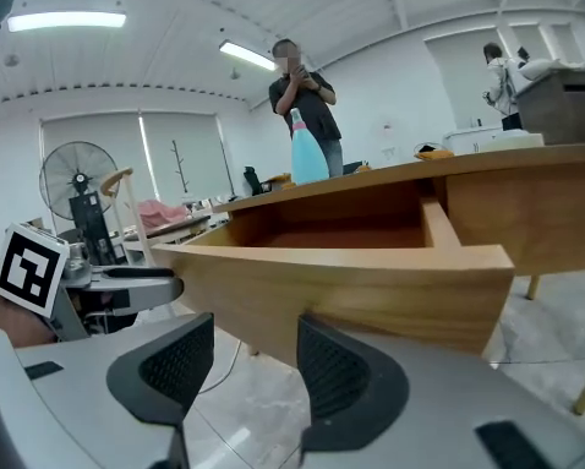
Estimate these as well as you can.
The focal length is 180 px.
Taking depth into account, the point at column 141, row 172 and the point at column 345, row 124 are 3.74 m apart.
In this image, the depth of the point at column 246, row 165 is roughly 3.92 m.
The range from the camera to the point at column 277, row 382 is 0.41 m.
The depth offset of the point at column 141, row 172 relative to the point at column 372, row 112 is -0.50 m.
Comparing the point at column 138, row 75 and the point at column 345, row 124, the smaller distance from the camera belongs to the point at column 138, row 75.
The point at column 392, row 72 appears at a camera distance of 2.40 m.
